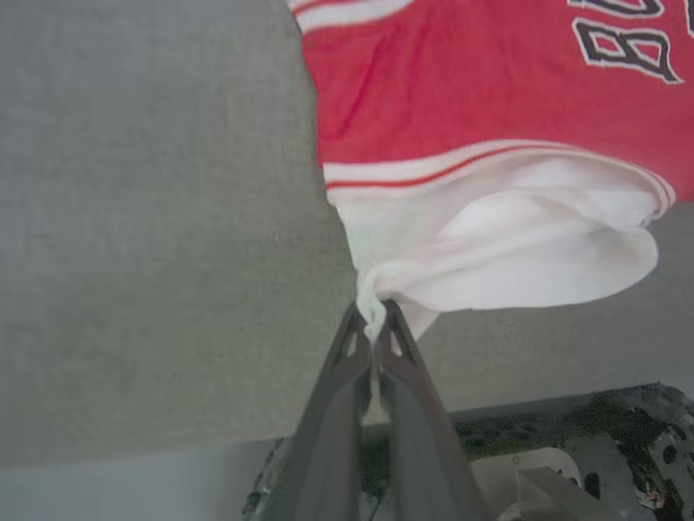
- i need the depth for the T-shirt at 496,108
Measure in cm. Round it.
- 17 centimeters.
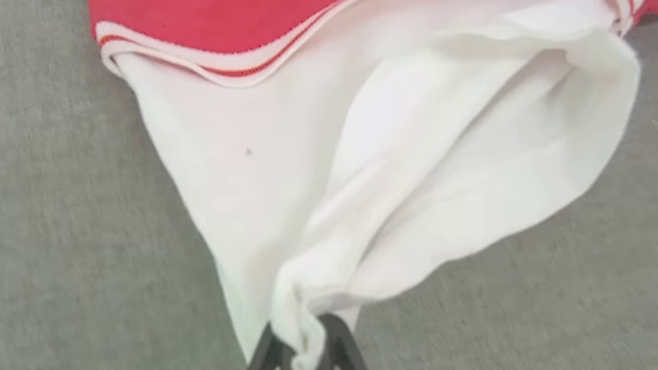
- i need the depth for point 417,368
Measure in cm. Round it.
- 17 centimeters.
